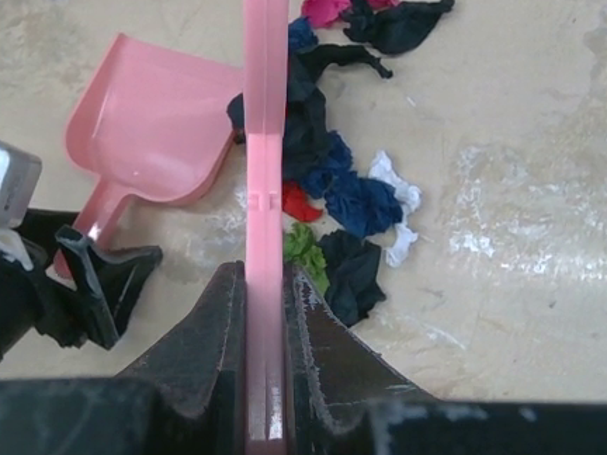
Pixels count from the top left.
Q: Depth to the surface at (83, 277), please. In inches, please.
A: 14.3
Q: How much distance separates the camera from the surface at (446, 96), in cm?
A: 43.4
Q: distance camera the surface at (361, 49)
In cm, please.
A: 42.7
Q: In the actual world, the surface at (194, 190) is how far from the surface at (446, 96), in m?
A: 0.196
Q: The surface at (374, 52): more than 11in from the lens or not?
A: Yes
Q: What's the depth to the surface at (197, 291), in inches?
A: 18.1
